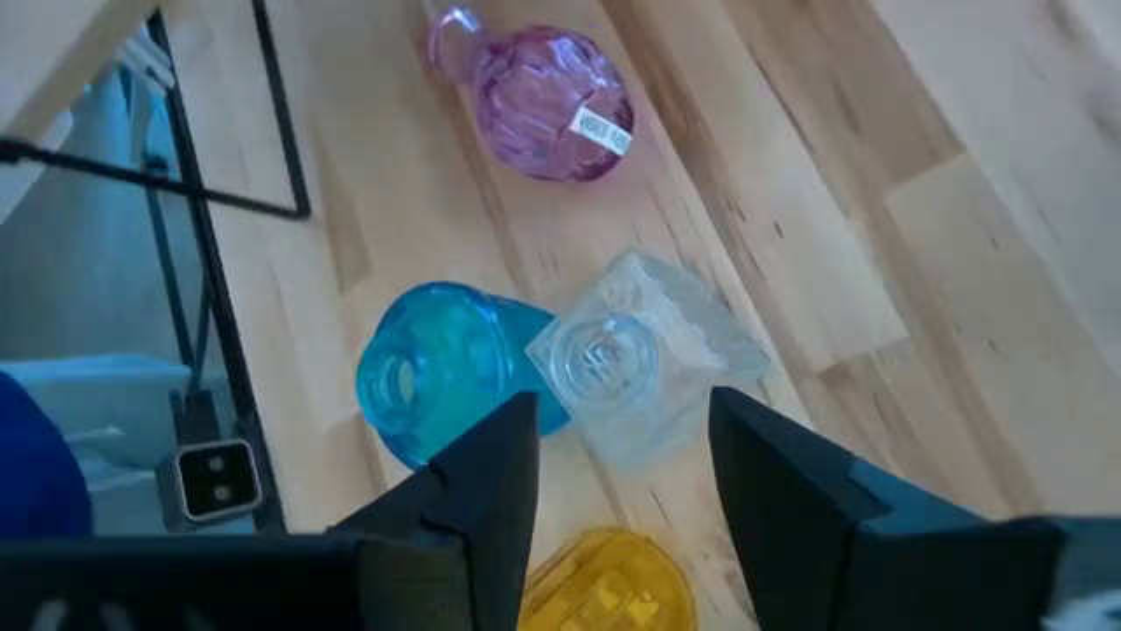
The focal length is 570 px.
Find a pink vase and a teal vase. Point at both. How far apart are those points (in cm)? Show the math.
Pink vase: at (545, 95), depth ~ 21.9 cm
Teal vase: at (435, 372), depth ~ 19.0 cm
Offset in the image plane ~ 11.0 cm
Depth offset = 21.9 - 19.0 = 2.9 cm
Total distance = sqrt(offset in the image plane**2 + depth offset**2) = sqrt(11.0**2 + 2.9**2) = 11.4 cm
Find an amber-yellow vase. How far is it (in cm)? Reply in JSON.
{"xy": [605, 588], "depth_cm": 20.3}
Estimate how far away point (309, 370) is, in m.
0.356
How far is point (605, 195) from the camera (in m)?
0.262
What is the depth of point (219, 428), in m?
0.367
